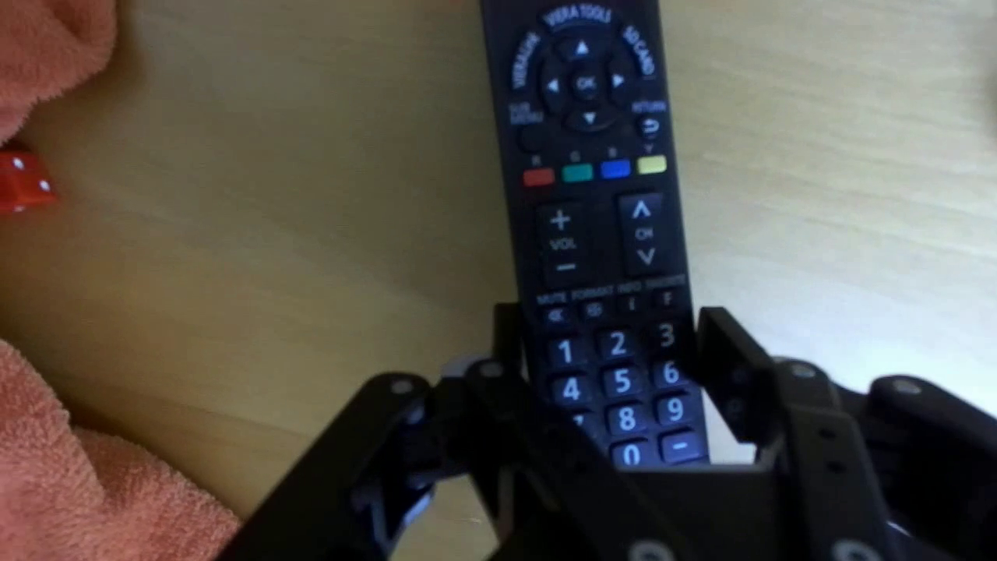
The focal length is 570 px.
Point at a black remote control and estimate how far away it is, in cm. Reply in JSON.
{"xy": [576, 53], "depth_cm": 14.5}
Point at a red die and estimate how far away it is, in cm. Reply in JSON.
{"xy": [26, 180], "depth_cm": 17.7}
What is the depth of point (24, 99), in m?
0.16
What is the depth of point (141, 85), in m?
0.18
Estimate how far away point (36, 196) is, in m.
0.18
